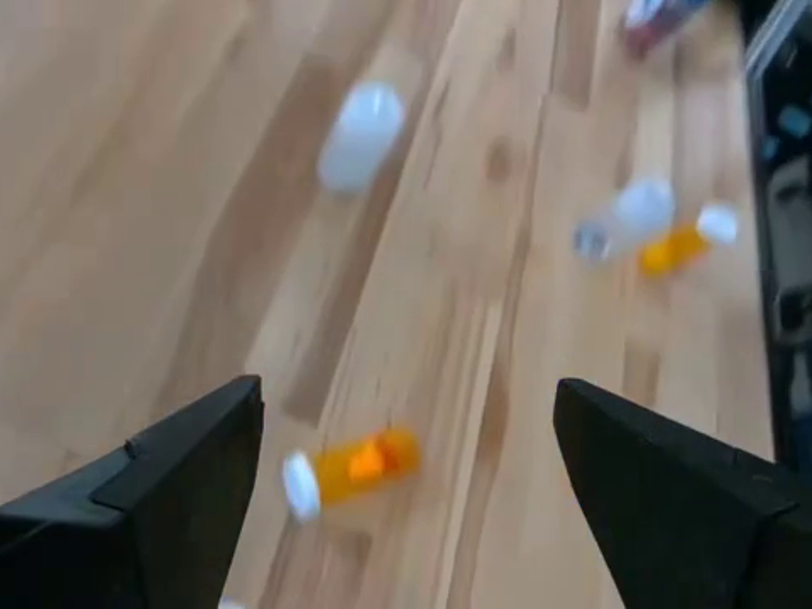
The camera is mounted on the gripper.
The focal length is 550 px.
Operator: how far is the white bottle located at x=364, y=132 away from the gripper tips
Roughly is fine. Spell it out.
Robot: eight inches
Operator: What is the distance that the fingertips are from the orange bottle located at x=342, y=472? Roughly is fine. Spell it out.
Robot: seven inches
Operator: How far does the hand have to reach forward to get level with the white cap located at x=301, y=482? Roughly is fine. Spell it out.
Robot: four inches
Operator: Which way should I jog the tool to line it up with the white cap located at x=301, y=482, left or right?
Robot: left
Operator: In camera terms, does the TCP go up or down to point at the white cap located at x=301, y=482?
Robot: down
